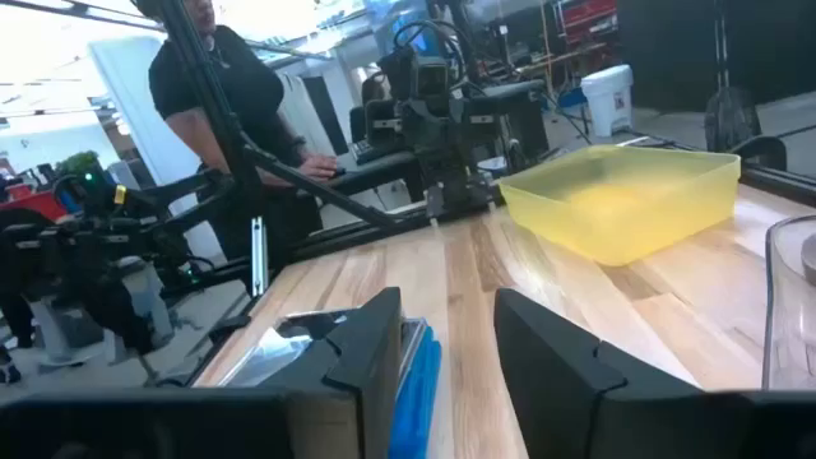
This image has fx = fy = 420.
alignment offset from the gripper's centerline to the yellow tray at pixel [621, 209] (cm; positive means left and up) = (-21, -7)
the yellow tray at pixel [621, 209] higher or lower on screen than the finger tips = higher
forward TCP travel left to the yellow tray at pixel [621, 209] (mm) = 312
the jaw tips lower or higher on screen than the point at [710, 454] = higher
